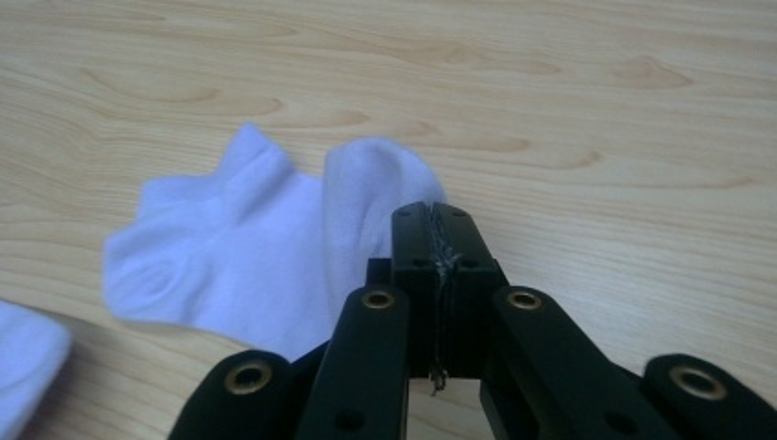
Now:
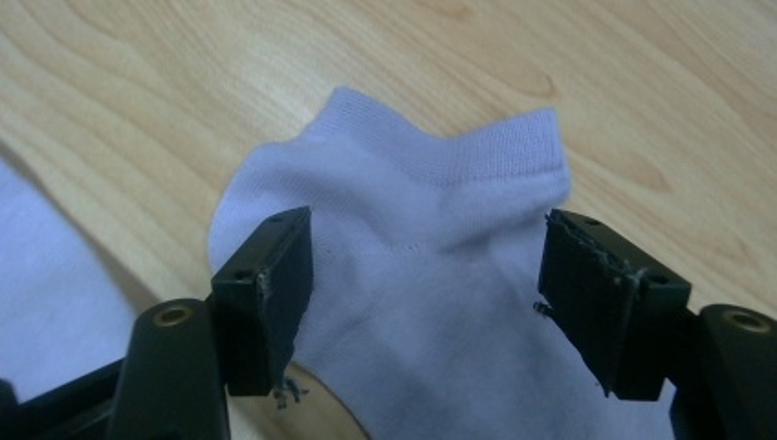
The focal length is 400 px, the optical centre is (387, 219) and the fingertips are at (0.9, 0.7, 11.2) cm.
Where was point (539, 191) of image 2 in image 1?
[266, 163]
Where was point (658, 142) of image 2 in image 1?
[354, 97]
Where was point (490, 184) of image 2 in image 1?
[237, 176]
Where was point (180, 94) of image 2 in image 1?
[59, 214]
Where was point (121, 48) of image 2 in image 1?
[17, 208]
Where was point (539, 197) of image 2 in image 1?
[268, 165]
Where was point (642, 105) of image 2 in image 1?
[338, 84]
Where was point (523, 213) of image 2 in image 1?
[266, 179]
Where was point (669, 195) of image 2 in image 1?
[369, 120]
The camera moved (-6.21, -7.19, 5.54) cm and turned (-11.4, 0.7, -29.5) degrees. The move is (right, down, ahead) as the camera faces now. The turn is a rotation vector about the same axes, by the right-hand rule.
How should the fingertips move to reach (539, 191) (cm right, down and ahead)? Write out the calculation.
In image 1: (266, 163)
Lens distortion: small
Corrected for the turn = (266, 163) rotated by (11.4, -0.7, 29.5) degrees = (320, 23)
Shift in x = 320 - 539 = -219 px
Pixels from centre = 320 - 387 = -67 px
Depth = (focal length * move right - pixels from centre * move ahead) / shift = (400 * (-6.21) - (-67) * 5.54) / (-219) = (-2484 - (-371.18)) / (-219) = -2112.82 / (-219) = 9.6 cm
Right of the camera = (x - centre x) * depth / focal length = (539 - 387) * 9.6 / 400 = 3.6 cm
Down from the camera = (y - centre y) * depth / focal length = (191 - 219) * 9.6 / 400 = -0.7 cm
Offset = (right, down, depth) - fingertips = (3.6, -0.7, 9.6) - (0.9, 0.7, 11.2) = (2.7, -1.4, -1.6) cm
Between the fingers? maybe
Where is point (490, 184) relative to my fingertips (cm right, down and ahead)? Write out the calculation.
In image 1: (237, 176)
Lens distortion: small
Corrected for the turn = (237, 176) rotated by (11.4, -0.7, 29.5) degrees = (287, 20)
Shift in x = 287 - 490 = -203 px
Pixels from centre = 287 - 387 = -100 px
Depth = (focal length * move right - pixels from centre * move ahead) / shift = (400 * (-6.21) - (-100) * 5.54) / (-203) = (-2484 - (-554)) / (-203) = -1930 / (-203) = 9.5 cm
Right of the camera = (x - centre x) * depth / focal length = (490 - 387) * 9.5 / 400 = 2.4 cm
Down from the camera = (y - centre y) * depth / focal length = (184 - 219) * 9.5 / 400 = -0.8 cm
Offset = (right, down, depth) - fingertips = (2.4, -0.8, 9.5) - (0.9, 0.7, 11.2) = (1.5, -1.5, -1.7) cm
Between the fingers? no
